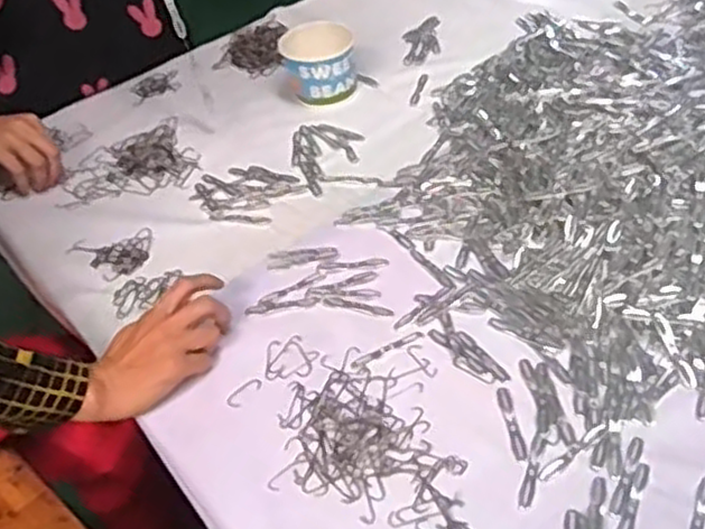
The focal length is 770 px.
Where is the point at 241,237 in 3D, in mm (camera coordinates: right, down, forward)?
(-116, -29, 833)

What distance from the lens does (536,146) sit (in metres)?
0.805

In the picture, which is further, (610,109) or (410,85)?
(410,85)

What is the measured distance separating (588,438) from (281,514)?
0.805 feet

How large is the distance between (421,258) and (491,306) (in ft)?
0.319

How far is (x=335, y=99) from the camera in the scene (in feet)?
3.212

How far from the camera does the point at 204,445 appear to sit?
2.145 ft

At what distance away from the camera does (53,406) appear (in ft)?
2.109

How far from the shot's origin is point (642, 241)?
2.250 feet

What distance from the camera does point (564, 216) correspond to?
0.728 meters

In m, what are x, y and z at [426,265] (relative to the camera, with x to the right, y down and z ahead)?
(0.074, 0.001, 0.756)

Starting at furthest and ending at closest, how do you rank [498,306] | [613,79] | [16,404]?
1. [613,79]
2. [498,306]
3. [16,404]

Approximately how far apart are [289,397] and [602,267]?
306 millimetres

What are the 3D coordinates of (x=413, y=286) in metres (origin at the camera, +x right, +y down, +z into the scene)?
(0.059, 0.021, 0.738)

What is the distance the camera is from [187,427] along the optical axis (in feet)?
2.195

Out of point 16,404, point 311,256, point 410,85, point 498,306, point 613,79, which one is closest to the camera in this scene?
point 16,404

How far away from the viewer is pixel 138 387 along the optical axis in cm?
66.8

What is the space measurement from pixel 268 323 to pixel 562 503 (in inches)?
12.55

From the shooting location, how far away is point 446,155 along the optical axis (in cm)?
86.5

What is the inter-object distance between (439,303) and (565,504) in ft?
0.747

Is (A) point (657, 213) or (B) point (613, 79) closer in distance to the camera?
(A) point (657, 213)

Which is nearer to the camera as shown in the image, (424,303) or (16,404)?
(16,404)

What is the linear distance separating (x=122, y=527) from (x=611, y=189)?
0.720 meters
